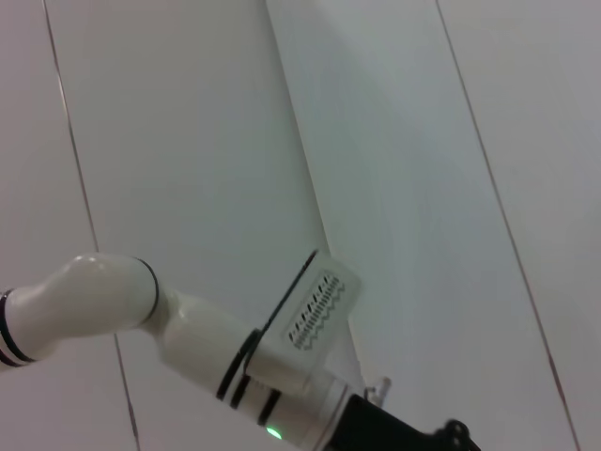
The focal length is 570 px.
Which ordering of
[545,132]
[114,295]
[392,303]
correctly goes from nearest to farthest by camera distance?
[114,295] → [545,132] → [392,303]

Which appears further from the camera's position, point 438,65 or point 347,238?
point 347,238

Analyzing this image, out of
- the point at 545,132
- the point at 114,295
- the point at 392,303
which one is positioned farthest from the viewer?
the point at 392,303

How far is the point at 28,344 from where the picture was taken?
0.473 meters

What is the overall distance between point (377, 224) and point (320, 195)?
0.176 m

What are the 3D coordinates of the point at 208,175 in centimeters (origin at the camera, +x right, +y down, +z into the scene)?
(-17.9, -9.4, 102.7)

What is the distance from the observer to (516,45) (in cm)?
67.6

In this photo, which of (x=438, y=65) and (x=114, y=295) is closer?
(x=114, y=295)

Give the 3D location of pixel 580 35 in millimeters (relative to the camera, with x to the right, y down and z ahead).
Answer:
(289, -202, 606)

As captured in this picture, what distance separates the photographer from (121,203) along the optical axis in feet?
3.130

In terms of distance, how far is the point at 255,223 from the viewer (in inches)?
41.29

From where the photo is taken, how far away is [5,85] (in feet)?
2.946

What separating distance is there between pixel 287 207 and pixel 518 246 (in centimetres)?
48.0

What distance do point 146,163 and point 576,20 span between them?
0.685m

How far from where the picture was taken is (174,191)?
99.6 centimetres

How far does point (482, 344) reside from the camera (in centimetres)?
79.3

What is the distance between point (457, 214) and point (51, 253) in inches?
24.41

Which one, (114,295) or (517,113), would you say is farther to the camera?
(517,113)

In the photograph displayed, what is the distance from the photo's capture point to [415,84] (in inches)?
32.97

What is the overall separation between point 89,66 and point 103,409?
0.557 meters

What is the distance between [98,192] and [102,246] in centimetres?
9.1

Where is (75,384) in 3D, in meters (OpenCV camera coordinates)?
(-0.353, 0.241, 0.876)

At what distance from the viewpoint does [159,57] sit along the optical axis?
100.7 centimetres
